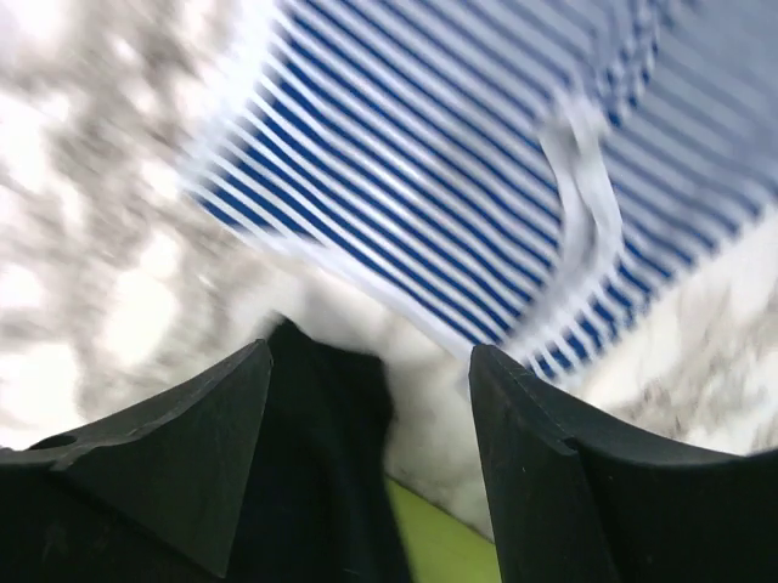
Check the distance from my fingertips to the striped garment @ (512, 167). (Unit: cm) Digits only.
12.0
